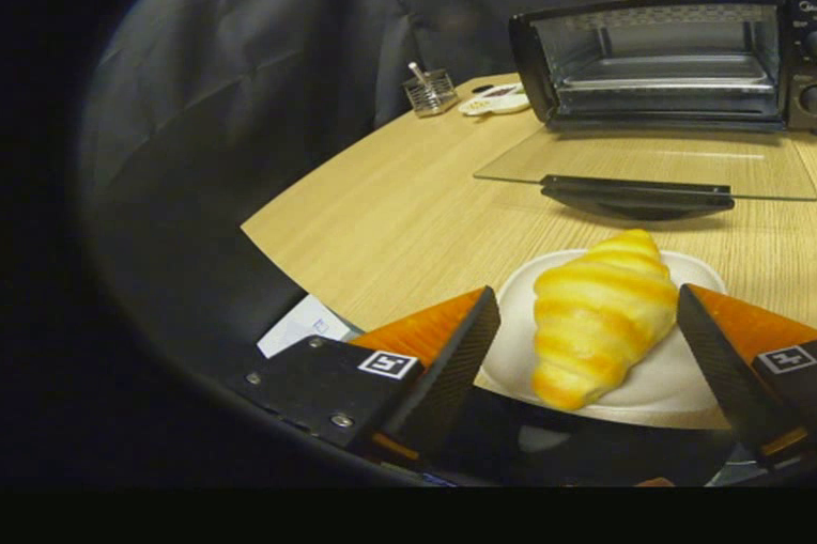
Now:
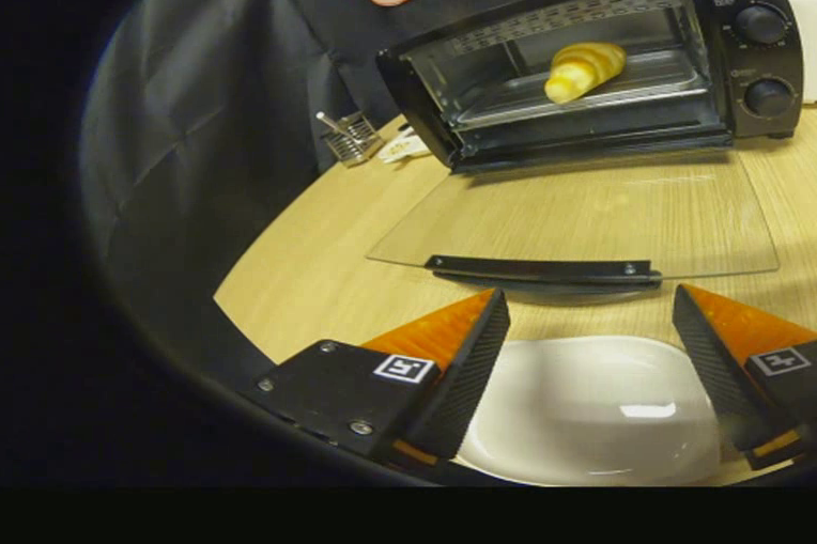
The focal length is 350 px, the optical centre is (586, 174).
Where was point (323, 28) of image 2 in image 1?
out of view
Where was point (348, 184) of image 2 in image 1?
[419, 132]
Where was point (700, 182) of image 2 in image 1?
[755, 157]
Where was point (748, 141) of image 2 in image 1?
[795, 133]
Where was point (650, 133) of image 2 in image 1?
[722, 115]
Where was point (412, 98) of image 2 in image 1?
[529, 58]
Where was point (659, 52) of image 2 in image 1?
[732, 56]
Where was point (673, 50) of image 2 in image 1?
[745, 55]
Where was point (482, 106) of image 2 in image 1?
[580, 75]
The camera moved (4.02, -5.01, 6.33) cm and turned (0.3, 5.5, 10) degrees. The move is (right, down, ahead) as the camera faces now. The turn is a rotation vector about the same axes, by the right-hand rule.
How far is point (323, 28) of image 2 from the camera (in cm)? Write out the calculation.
Same point in image 1: out of view, so can't triangulate
Estimated depth ≈ 81.2 cm
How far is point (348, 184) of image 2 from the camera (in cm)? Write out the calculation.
Same point in image 1: (419, 132)
Lens distortion: too large to triangulate
Estimated depth ≈ 49.7 cm
